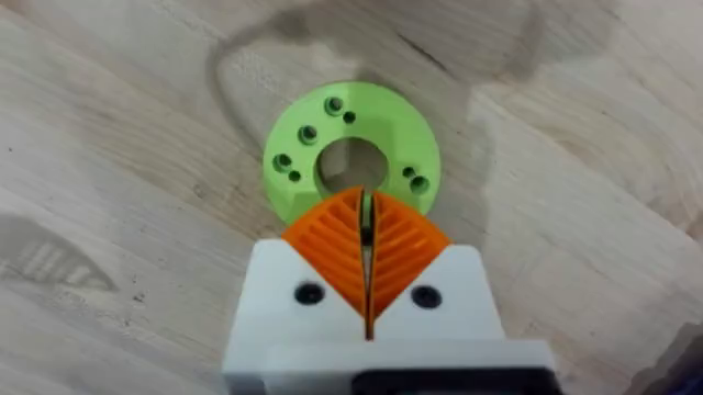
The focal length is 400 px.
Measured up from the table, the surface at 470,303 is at 13 centimetres.
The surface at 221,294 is 0 centimetres above the table.
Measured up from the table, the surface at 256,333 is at 14 centimetres.
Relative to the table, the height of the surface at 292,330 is 14 centimetres.
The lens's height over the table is 22 centimetres.
